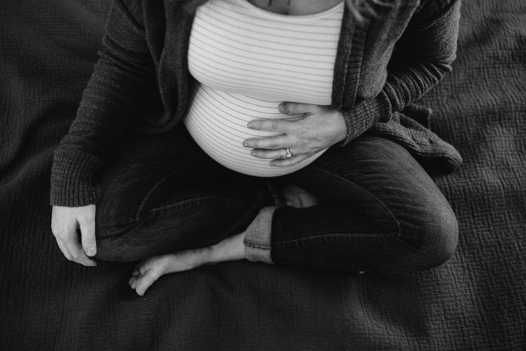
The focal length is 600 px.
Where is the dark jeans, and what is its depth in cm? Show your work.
Position in the image: (230, 200)
Endpoints: (103, 195), (456, 221)
Size in the image = sqrt((456 - 103)**2 + (221 - 195)**2) = 354 px
Actual size ~ 62.0 cm
Depth = focal length * actual size / size in the image = 600 * 62.0 / 354 = 105.1 cm
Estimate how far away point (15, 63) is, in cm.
111.4
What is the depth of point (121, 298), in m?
1.06
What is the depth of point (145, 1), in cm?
86.2
